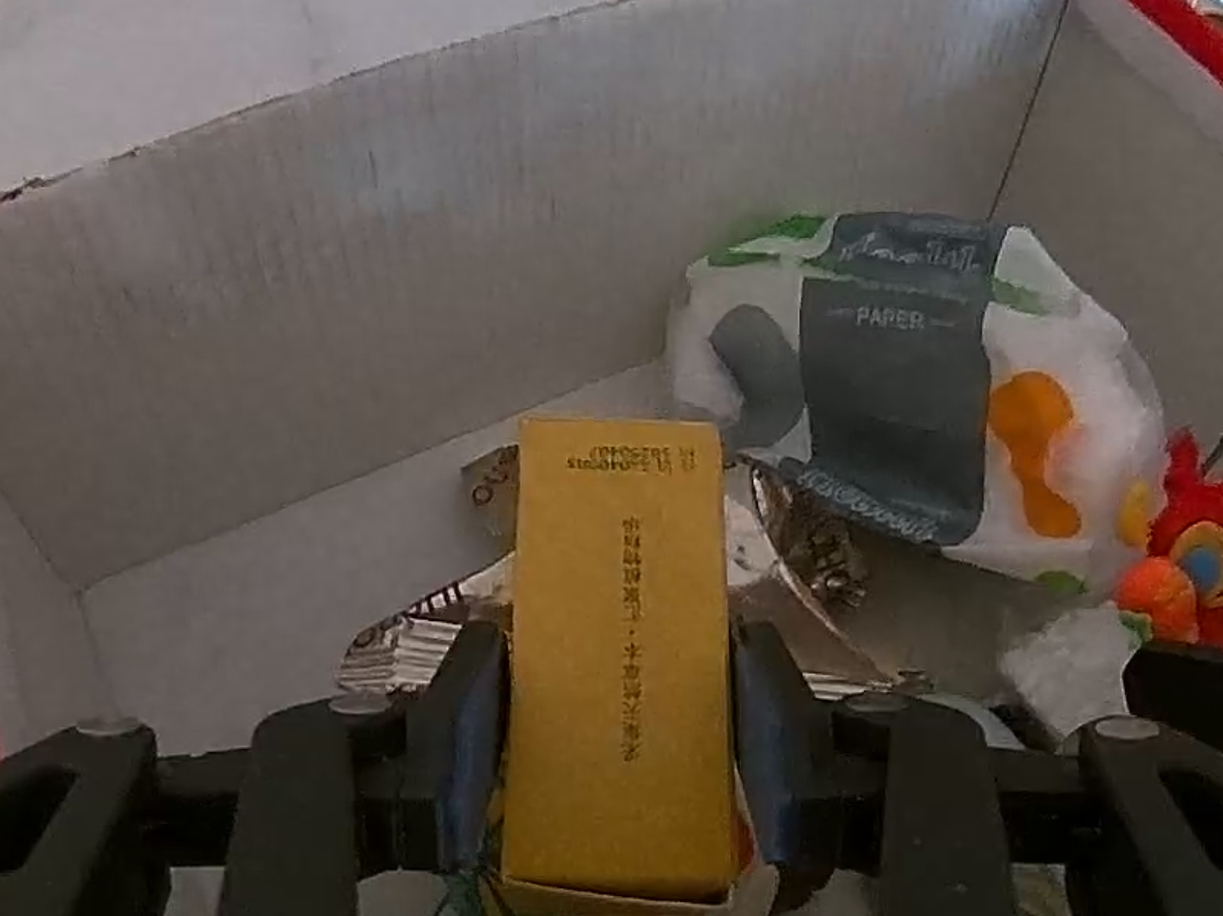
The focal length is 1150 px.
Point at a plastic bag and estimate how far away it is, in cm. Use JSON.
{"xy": [924, 373], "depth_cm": 23.1}
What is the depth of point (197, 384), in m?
0.221
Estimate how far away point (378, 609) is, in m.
0.249
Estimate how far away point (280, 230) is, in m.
0.207
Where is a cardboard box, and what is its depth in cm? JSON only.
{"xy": [183, 395], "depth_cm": 22.2}
